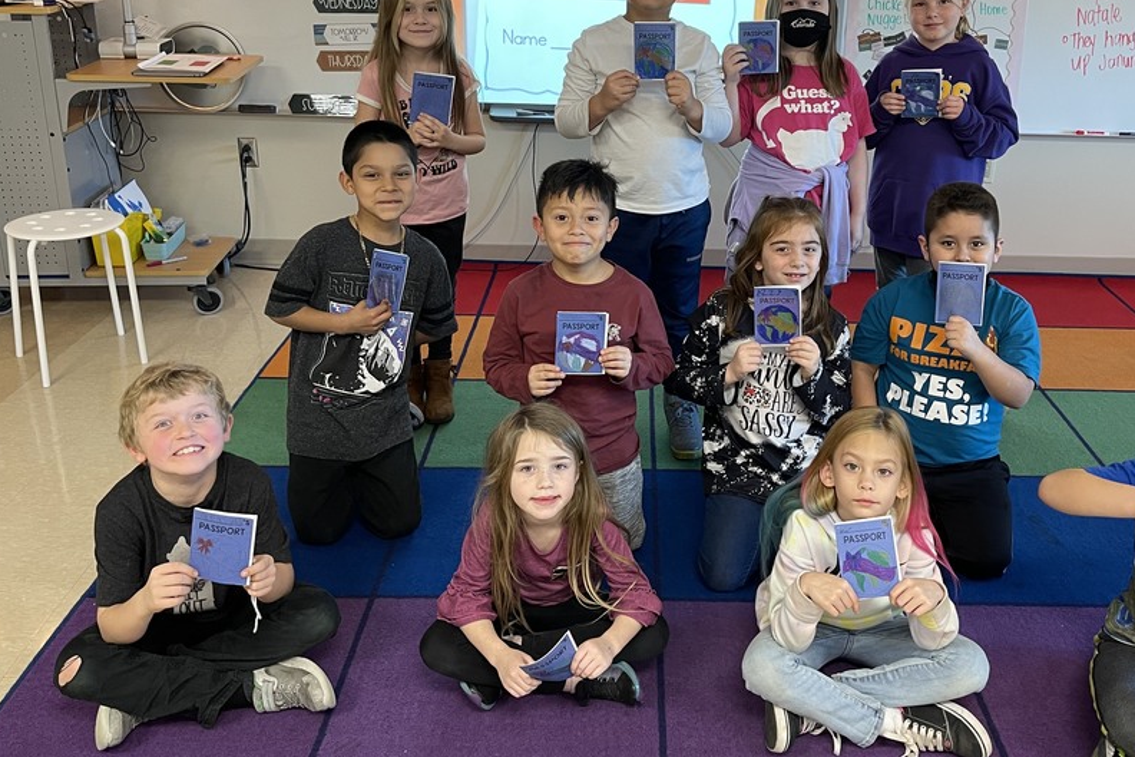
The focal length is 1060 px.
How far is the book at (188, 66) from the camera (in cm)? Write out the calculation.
Edge pixels: (137, 63), (221, 66)
Real size ≈ 33.7 cm
Size in the image = √((221 - 137)² + (66 - 63)²) = 84 px
Distance = focal length · real size / size in the image = 1060 · 33.7 / 84 = 425.3 cm
